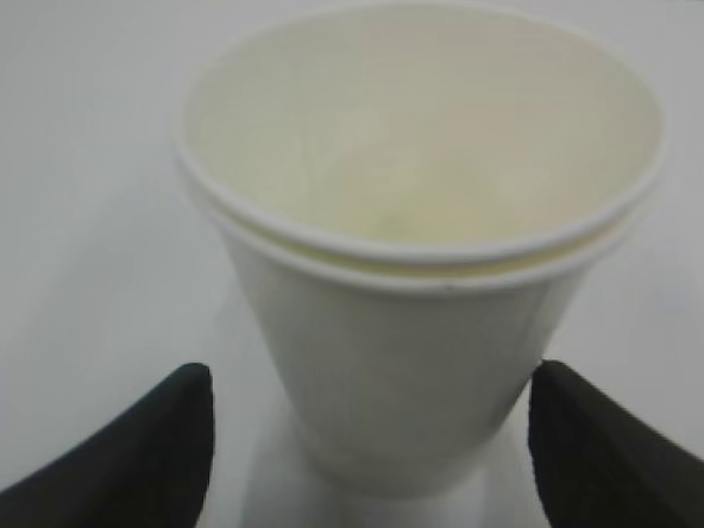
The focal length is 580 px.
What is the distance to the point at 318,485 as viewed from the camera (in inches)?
5.61

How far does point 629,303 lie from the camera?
180mm

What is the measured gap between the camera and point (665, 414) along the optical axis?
0.154 m

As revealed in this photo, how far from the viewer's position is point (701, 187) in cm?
21.9

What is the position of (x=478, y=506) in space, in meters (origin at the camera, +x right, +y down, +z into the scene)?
(0.030, 0.057, 0.139)

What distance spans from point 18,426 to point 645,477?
14.6 cm

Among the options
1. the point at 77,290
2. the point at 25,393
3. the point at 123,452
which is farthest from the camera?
the point at 77,290

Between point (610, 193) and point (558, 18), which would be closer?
point (610, 193)

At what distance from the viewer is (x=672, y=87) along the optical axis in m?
0.270

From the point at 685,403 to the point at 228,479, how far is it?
120mm

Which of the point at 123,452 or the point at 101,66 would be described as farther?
the point at 101,66

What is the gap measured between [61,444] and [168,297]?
0.050 m

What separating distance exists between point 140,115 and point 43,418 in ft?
0.477

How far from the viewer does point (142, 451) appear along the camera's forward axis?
8.8 centimetres

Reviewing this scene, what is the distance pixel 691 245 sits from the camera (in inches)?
7.77

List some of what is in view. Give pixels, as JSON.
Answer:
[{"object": "cup wall", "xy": [397, 379]}]

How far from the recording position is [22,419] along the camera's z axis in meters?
0.155

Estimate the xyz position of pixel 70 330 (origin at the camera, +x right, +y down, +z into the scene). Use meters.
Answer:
(-0.083, 0.019, 0.175)
